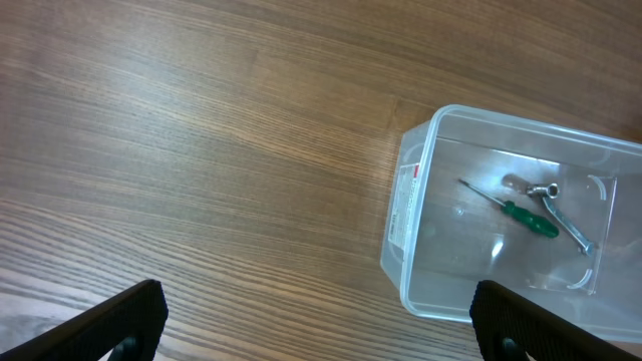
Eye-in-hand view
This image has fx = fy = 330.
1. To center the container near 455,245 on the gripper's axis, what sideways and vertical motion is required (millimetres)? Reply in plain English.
The in-plane displacement from the gripper axis to the container near 455,245 amounts to 158 mm to the right and 164 mm down.
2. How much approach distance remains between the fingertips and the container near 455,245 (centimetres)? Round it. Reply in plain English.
In the pointing direction, the distance still to close between the jaws and the container near 455,245 is 24 cm.
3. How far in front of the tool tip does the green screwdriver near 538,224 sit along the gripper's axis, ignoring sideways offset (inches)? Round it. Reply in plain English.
To be level with the green screwdriver near 538,224, the gripper must still advance 10 in.
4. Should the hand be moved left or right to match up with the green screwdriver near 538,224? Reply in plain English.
Compared with the jaws, the green screwdriver near 538,224 is off to the right.
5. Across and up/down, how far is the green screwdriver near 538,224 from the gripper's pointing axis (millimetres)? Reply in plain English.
To center the green screwdriver near 538,224 on the tool axis, the gripper moves 261 mm to the right and 146 mm down.
